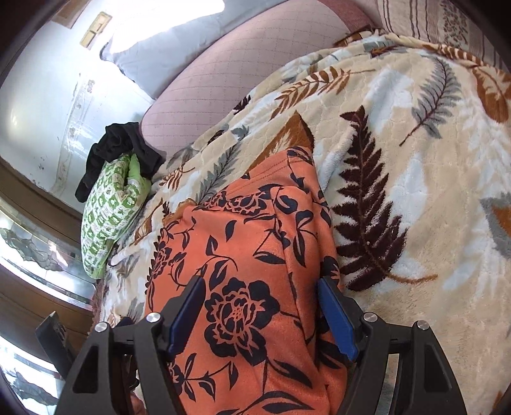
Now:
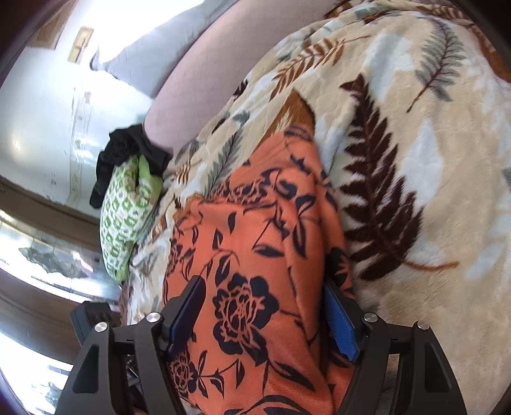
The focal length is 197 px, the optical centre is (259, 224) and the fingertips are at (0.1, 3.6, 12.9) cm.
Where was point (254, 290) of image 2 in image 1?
[252, 294]
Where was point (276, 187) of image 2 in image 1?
[277, 201]
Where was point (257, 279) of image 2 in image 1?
[257, 283]
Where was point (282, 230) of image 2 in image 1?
[283, 240]
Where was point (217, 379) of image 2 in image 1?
[206, 382]
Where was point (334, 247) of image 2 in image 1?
[328, 259]
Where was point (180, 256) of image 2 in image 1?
[169, 259]
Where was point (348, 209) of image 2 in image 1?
[339, 227]
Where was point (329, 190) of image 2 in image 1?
[324, 209]
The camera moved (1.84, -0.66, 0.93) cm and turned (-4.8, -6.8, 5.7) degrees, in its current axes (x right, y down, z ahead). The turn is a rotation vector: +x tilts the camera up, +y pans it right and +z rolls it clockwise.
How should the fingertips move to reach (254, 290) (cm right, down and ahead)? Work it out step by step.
In image 1: (252, 294)
Lens distortion: small
Without the rotation = (252, 294) rotated by (4.8, 6.8, -5.7) degrees = (281, 275)
Disparity in x = 281 − 254 = 27 px
Pixels from centre = 281 − 259 = 22 px
Depth = (focal length × move right − pixels from centre × move ahead) ÷ disparity = (197 × 1.84 − 22 × 0.93) ÷ 27 = (362.48 − 20.46) ÷ 27 = 342.02 ÷ 27 = 12.7 cm
Right of the camera = (x − centre x) × depth ÷ focal length = (254 − 259) × 12.7 ÷ 197 = -0.3 cm
Down from the camera = (y − centre y) × depth ÷ focal length = (290 − 224) × 12.7 ÷ 197 = 4.3 cm
Offset = (right, down, depth) − fingertips = (-0.3, 4.3, 12.7) − (0.1, 3.6, 12.9) = (-0.4, 0.7, -0.2) cm
Between the fingers? yes
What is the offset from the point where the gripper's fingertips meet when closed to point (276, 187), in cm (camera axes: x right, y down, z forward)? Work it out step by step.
In image 1: (277, 201)
Lens distortion: small
Without the rotation = (277, 201) rotated by (4.8, 6.8, -5.7) degrees = (298, 181)
Disparity in x = 298 − 276 = 22 px
Pixels from centre = 298 − 259 = 39 px
Depth = (focal length × move right − pixels from centre × move ahead) ÷ disparity = (197 × 1.84 − 39 × 0.93) ÷ 22 = (362.48 − 36.27) ÷ 22 = 326.21 ÷ 22 = 14.8 cm
Right of the camera = (x − centre x) × depth ÷ focal length = (276 − 259) × 14.8 ÷ 197 = 1.3 cm
Down from the camera = (y − centre y) × depth ÷ focal length = (187 − 224) × 14.8 ÷ 197 = -2.8 cm
Offset = (right, down, depth) − fingertips = (1.3, -2.8, 14.8) − (0.1, 3.6, 12.9) = (1.2, -6.4, 1.9) cm
Between the fingers? no
